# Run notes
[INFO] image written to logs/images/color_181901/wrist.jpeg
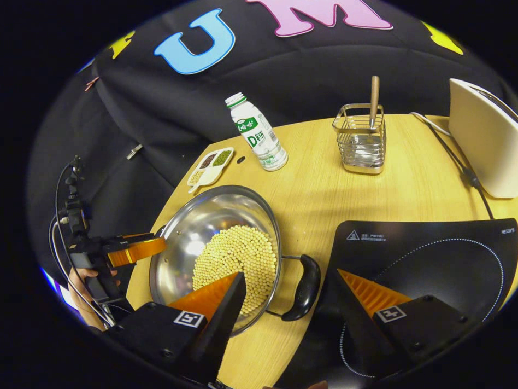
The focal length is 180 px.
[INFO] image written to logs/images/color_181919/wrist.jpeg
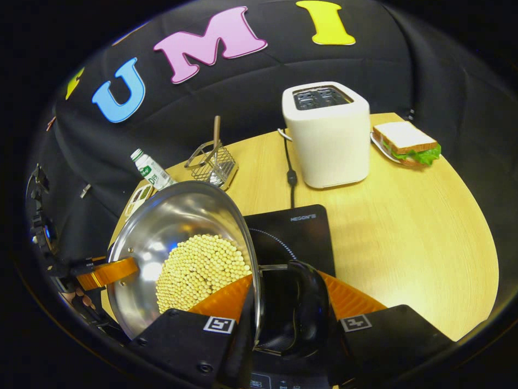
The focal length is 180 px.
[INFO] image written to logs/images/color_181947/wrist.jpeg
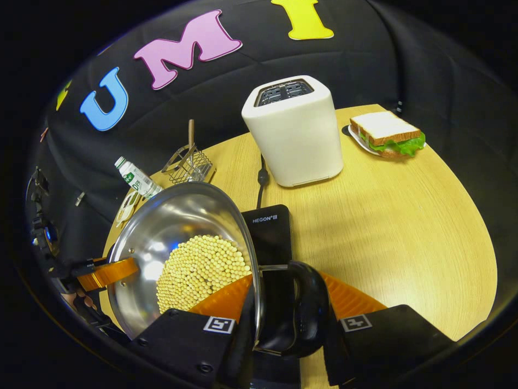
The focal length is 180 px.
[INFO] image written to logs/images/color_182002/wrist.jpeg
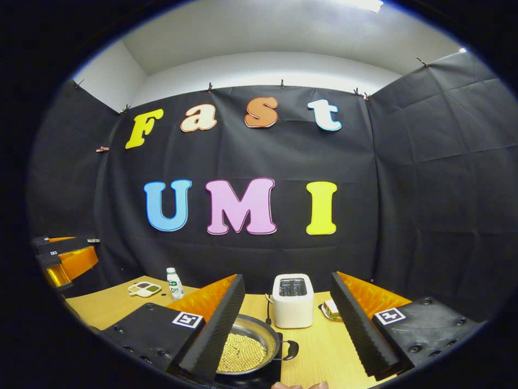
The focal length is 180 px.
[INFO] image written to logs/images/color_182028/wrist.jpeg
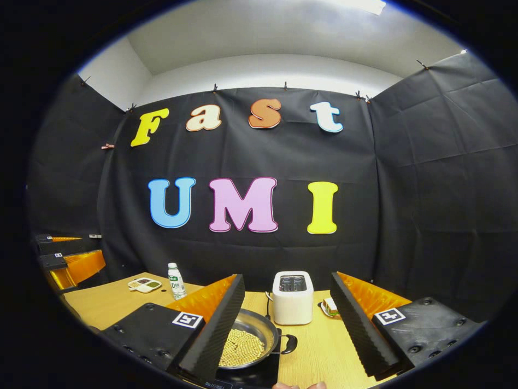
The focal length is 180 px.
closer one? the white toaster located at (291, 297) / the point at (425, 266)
The white toaster located at (291, 297).
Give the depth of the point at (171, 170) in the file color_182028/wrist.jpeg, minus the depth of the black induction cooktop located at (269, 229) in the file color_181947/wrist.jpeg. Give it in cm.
75.1cm.
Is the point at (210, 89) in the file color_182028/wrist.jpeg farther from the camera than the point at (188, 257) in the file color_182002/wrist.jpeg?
Yes.
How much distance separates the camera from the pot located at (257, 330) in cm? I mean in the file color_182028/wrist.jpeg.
38.0cm.
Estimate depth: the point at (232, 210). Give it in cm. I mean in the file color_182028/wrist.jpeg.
93.5cm.
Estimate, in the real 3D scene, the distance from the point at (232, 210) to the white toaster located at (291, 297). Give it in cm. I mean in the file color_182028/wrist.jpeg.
61.0cm.
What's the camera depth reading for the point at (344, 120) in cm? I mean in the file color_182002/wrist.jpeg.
93.4cm.
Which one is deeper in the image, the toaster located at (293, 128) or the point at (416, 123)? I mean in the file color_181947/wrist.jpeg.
The point at (416, 123).
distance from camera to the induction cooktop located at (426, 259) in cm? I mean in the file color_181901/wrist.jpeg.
10.5cm.
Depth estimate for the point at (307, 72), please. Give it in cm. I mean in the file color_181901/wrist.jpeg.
42.7cm.
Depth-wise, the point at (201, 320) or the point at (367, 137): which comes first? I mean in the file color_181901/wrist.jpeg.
The point at (201, 320).
